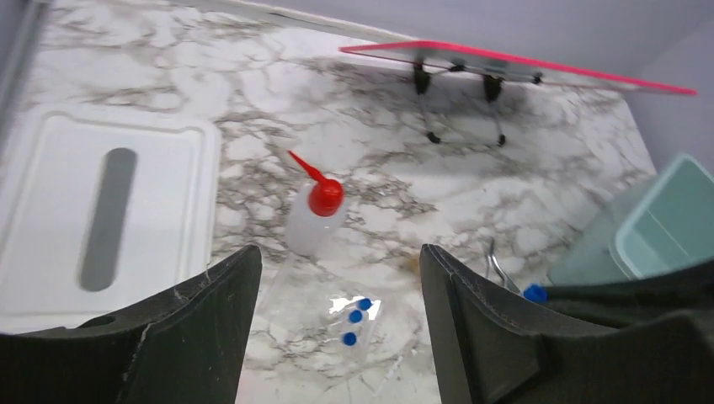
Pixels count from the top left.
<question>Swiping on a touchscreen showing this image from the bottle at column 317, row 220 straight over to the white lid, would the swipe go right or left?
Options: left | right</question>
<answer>left</answer>
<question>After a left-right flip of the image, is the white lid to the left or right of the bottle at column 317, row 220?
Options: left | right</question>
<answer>right</answer>
